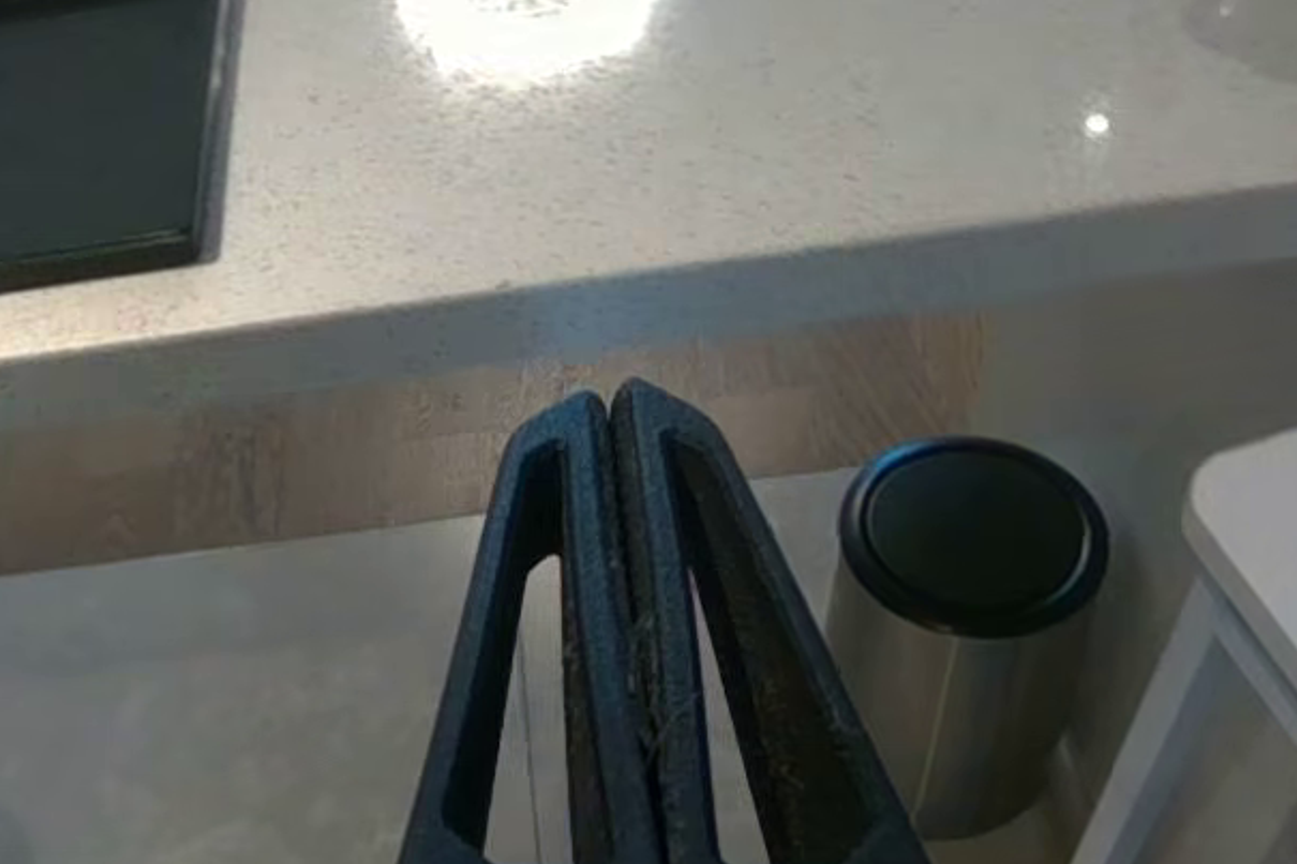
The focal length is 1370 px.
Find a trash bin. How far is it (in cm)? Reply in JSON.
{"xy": [967, 519], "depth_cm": 107.2}
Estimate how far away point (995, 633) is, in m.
1.011
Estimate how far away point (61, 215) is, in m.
0.572
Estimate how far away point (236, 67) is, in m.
0.636
